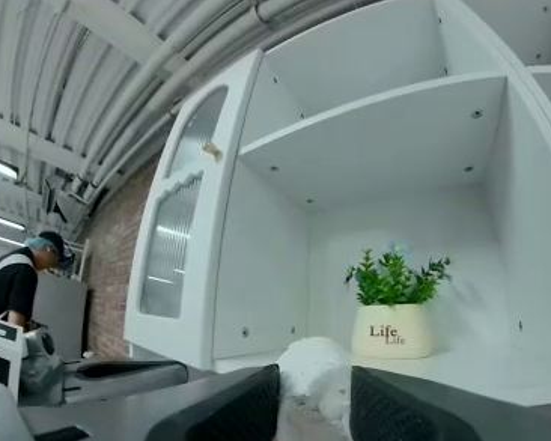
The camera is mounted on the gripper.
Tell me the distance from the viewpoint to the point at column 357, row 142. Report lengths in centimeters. roughly 31.4 cm
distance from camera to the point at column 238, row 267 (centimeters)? roughly 32.7 cm
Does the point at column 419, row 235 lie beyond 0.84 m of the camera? no
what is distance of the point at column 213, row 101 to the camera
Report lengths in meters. roughly 0.529 m
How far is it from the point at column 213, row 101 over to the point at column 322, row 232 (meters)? roughly 0.403 m
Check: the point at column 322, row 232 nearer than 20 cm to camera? no
